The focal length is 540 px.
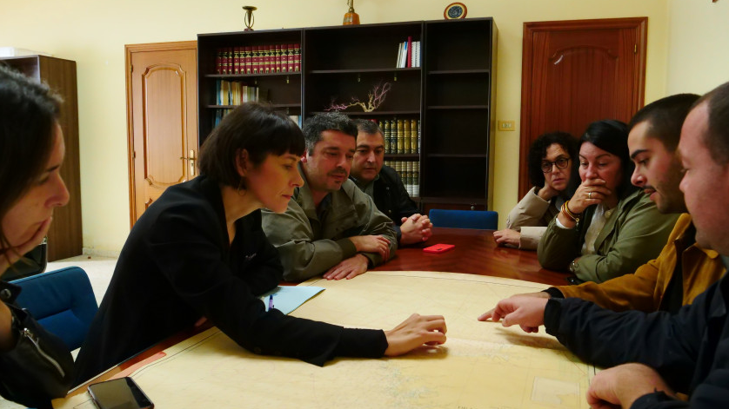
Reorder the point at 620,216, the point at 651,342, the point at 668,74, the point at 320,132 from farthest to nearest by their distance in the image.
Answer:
the point at 668,74 > the point at 320,132 > the point at 620,216 > the point at 651,342

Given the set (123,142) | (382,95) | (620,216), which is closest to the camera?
(620,216)

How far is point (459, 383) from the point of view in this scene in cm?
102

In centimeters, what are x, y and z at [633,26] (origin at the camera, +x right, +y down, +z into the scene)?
(221, -147, 446)

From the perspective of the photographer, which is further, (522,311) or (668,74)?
(668,74)

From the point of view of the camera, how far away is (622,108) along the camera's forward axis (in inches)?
179

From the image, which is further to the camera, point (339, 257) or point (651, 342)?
point (339, 257)

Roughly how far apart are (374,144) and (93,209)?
4.13 metres

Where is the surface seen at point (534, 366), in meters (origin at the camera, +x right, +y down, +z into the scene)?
(0.35, 0.33, 1.11)

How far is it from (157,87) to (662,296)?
5470 millimetres

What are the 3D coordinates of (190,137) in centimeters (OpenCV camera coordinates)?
(-181, -70, 567)

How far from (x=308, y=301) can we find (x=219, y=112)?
13.7ft

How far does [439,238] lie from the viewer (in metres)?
2.93

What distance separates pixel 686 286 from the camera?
1306 millimetres

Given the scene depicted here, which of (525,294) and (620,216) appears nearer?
(525,294)

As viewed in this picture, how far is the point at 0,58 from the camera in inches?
224

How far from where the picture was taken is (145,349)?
1.20 metres

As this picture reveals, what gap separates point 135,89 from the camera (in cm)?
582

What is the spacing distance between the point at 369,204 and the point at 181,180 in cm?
379

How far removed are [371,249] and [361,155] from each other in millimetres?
1414

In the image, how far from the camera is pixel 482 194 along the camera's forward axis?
4890 millimetres

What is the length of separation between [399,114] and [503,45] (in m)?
1.08

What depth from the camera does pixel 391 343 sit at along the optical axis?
116 cm
